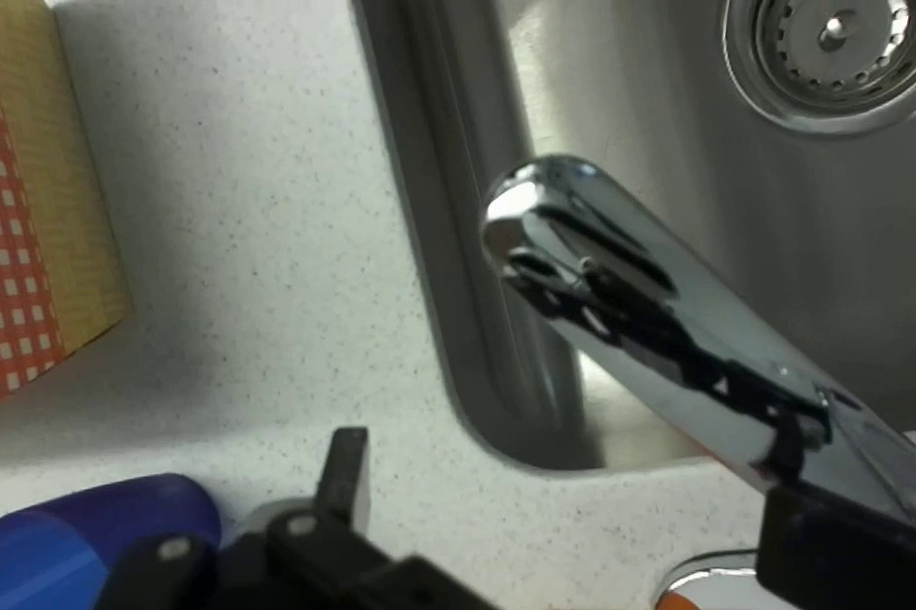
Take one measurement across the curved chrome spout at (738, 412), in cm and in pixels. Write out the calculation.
True span ≈ 2.3 cm
Endpoints: (707, 448), (794, 349)
Span in pixels = √((794 - 707)² + (448 - 349)²) = 132 px
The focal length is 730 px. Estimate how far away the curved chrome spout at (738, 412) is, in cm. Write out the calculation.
Distance = focal length · true span / span in pixels = 730 · 2.3 / 132 = 12.7 cm
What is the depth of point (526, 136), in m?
0.400
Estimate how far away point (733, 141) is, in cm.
37.6
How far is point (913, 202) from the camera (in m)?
0.354
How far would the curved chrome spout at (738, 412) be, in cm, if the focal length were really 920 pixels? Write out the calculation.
Distance = focal length · true span / span in pixels = 920 · 2.3 / 132 = 16.0 cm
